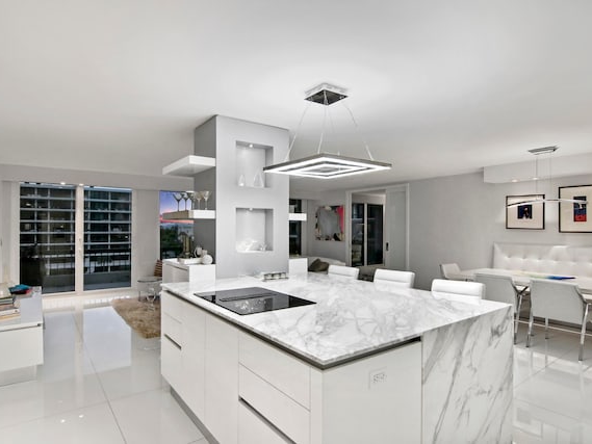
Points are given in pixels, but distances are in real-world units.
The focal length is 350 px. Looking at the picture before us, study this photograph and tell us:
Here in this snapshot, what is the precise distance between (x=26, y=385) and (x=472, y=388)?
3637 millimetres

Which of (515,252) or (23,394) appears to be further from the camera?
(515,252)

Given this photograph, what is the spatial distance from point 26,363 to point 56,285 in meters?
4.13

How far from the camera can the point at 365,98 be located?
2.88 meters

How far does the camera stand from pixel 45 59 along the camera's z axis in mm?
2185

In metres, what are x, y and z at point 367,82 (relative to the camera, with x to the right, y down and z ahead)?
(0.52, -1.01, 2.57)

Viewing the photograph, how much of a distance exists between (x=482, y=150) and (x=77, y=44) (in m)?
4.65

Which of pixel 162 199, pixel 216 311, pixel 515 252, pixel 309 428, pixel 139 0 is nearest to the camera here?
pixel 309 428

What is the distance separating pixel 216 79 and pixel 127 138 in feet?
7.29

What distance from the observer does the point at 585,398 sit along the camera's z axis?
118 inches

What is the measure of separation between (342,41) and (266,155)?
190cm

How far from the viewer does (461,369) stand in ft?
6.32

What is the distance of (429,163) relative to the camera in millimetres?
5721

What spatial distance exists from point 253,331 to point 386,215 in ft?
22.7

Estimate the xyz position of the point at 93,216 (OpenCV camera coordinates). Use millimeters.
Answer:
(-4034, -102, 6891)

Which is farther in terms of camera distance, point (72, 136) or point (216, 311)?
point (72, 136)

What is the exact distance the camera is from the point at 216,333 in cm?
206

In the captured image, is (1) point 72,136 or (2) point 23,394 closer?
(2) point 23,394

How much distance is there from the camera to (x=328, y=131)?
12.8 ft

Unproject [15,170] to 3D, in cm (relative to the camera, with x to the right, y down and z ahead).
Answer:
(-475, -88, 583)

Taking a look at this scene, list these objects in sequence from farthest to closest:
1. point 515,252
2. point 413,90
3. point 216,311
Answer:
point 515,252 > point 413,90 > point 216,311

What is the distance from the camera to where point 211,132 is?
3.38m

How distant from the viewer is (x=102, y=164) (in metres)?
5.93
